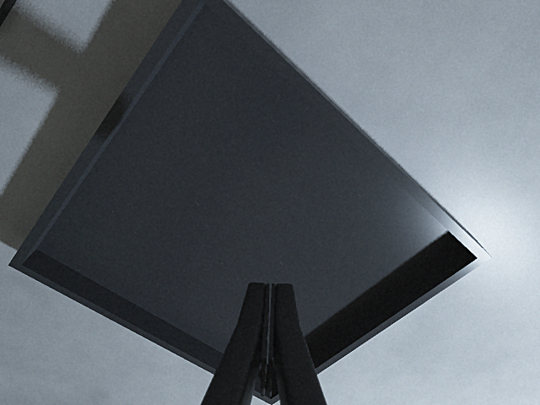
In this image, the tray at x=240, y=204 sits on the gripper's left.
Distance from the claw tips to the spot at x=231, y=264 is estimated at 3.5 inches.
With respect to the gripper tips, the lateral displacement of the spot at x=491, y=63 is 3.9 inches to the right.
